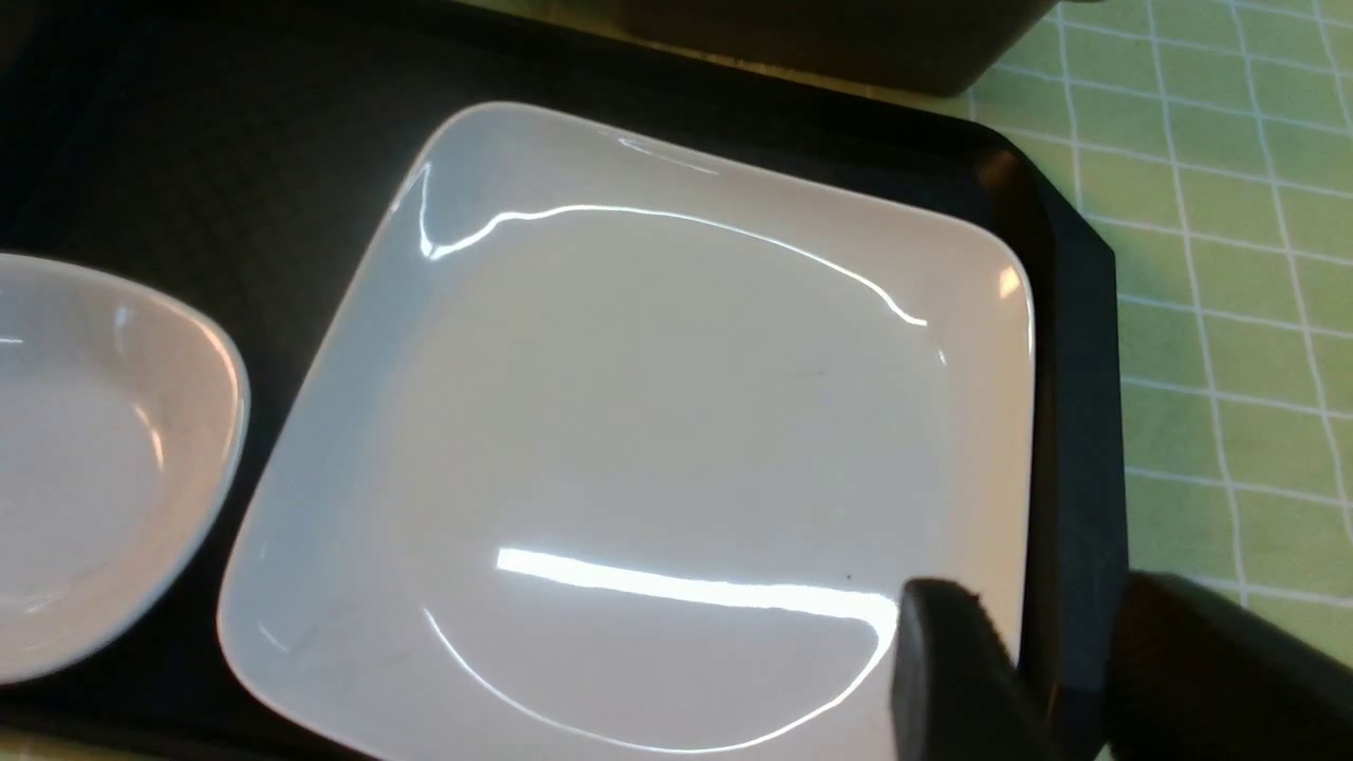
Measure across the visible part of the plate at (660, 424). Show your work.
Actual size ~ 24.7 cm
Edges: (302, 390), (1023, 583)
Size in pixels = sqrt((1023 - 302)**2 + (583 - 390)**2) = 746 px
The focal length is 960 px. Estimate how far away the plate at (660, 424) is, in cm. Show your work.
Depth = focal length * actual size / size in pixels = 960 * 24.7 / 746 = 31.8 cm
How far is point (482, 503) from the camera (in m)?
0.318
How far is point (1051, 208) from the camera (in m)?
0.377
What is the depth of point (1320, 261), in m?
0.422
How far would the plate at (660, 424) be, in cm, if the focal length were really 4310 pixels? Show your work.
Depth = focal length * actual size / size in pixels = 4310 * 24.7 / 746 = 142.7 cm
